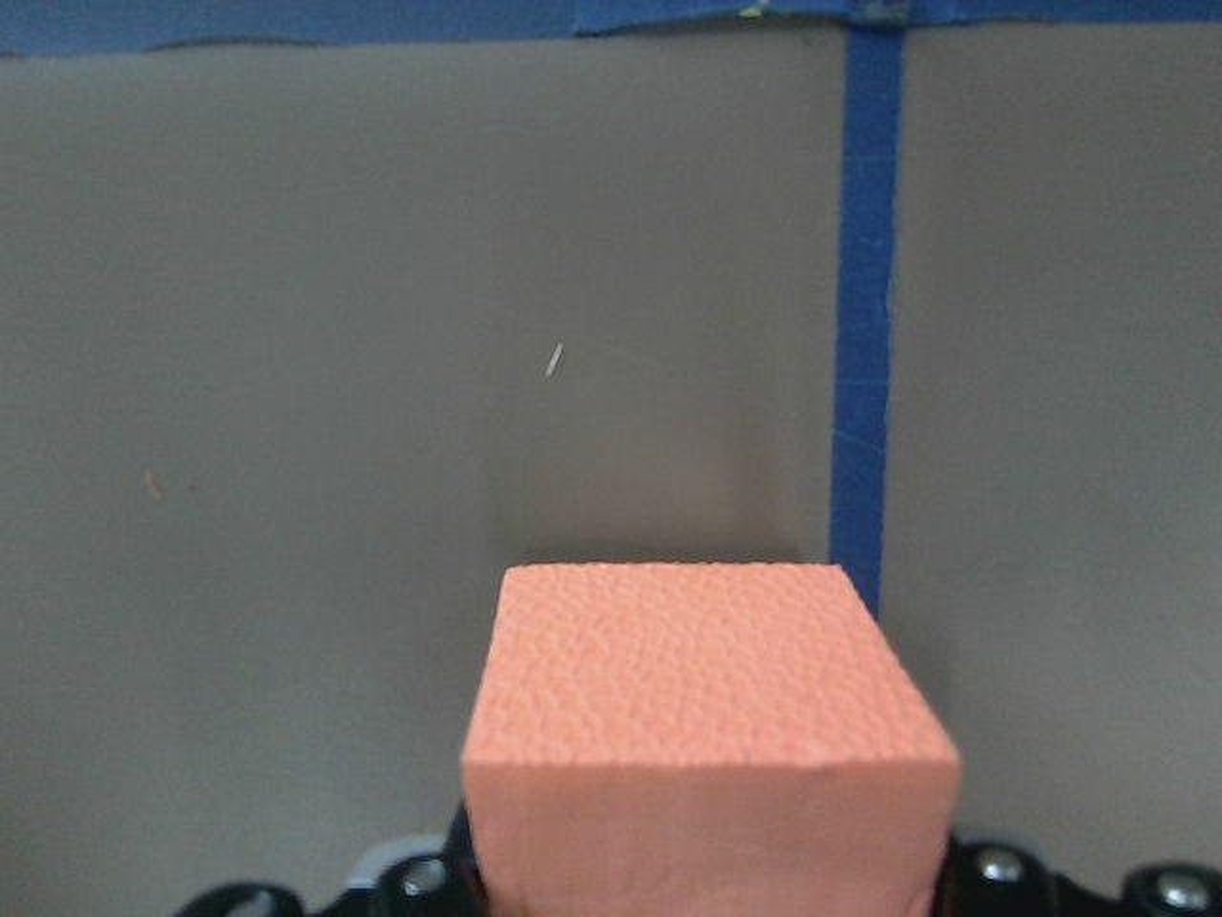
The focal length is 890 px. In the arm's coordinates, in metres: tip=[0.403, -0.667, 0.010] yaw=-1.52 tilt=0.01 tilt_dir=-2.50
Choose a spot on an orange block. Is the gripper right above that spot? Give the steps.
Orange block: pixel (701, 740)
Going straight down, the gripper lands at: (676, 751)
Error right in the picture ≈ 0.000 m
Error up in the picture ≈ 0.026 m
Picture right, in the arm's axes = (cos(yaw), sin(yaw)) = (cos(-1.52), sin(-1.52)) = (0.051, -0.999)
Picture up, in the arm's axes = (-sin(yaw), cos(yaw)) = (0.999, 0.051)
Move = error right × picture right + error up × picture up = 0.000 × (0.051, -0.999) + 0.026 × (0.999, 0.051) = (0.026, 0.001) m
Goal = tip + move = (0.403, -0.667) + (0.026, 0.001) = (0.429, -0.666) m
Distance to move = √(0.026² + 0.001²) = 0.026 m
Lined up (within 0.02 m)? 0.026 ≥ 0.02, so no
